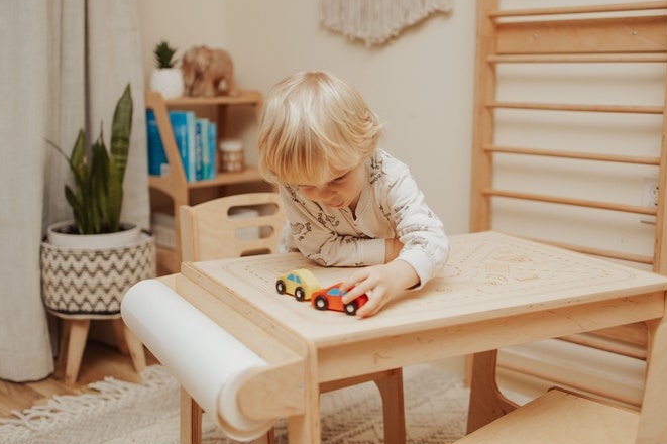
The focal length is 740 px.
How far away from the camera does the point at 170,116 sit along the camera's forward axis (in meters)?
2.78

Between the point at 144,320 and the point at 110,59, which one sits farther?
the point at 110,59

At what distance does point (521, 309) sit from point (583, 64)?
118 centimetres

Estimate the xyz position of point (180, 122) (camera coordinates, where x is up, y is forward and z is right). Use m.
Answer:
(0.37, 2.76, -0.57)

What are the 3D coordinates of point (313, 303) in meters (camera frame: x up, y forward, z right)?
(-0.14, 1.27, -0.03)

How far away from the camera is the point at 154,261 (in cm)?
254

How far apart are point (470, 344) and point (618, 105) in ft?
3.70

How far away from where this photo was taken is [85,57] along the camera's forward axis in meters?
2.60

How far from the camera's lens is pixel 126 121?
8.08ft

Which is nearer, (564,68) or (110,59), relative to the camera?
(564,68)

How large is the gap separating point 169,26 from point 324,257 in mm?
1856

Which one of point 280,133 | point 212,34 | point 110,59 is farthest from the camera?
point 212,34

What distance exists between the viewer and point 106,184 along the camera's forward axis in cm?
245

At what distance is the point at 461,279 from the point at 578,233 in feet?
3.11

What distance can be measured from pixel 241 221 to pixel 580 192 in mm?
1053

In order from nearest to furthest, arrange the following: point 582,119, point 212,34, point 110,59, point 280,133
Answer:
point 280,133 < point 582,119 < point 110,59 < point 212,34

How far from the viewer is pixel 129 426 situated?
6.99 feet

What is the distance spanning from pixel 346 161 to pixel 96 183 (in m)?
1.35

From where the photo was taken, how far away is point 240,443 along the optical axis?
2024 mm

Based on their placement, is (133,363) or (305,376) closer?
(305,376)

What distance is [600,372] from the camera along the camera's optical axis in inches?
87.9

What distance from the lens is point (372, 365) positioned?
3.82 feet

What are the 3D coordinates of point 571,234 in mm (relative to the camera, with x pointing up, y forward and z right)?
(-39, 2263, 734)
